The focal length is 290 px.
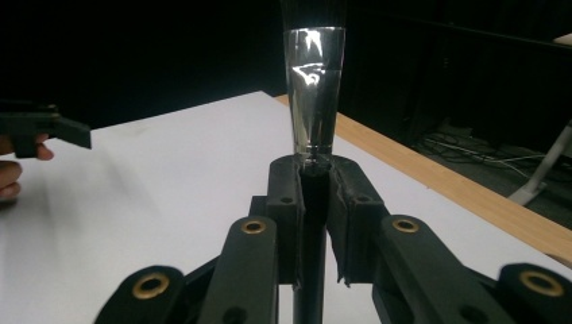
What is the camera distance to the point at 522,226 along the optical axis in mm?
364

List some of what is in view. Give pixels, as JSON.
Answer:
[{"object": "brush", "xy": [310, 95]}]

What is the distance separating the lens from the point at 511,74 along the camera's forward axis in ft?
5.34

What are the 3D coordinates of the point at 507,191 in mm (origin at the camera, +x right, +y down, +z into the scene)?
(1160, 146, 1510)

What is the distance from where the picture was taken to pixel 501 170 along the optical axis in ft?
5.44

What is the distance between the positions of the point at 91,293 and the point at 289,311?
170 mm

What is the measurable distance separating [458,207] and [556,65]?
1.70 metres

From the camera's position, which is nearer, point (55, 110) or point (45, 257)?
point (45, 257)

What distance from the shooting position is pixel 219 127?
50.2 centimetres

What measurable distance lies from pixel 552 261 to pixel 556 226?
0.10 metres

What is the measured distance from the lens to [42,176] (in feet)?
1.22

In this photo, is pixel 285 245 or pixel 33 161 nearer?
pixel 285 245

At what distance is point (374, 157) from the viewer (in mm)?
445

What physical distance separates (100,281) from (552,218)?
1774mm

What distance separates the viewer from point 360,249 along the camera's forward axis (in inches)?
3.01

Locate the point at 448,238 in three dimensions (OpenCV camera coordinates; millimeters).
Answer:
(180, 83, 320)

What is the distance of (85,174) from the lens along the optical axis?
14.96 inches

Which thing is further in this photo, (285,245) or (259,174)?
(259,174)
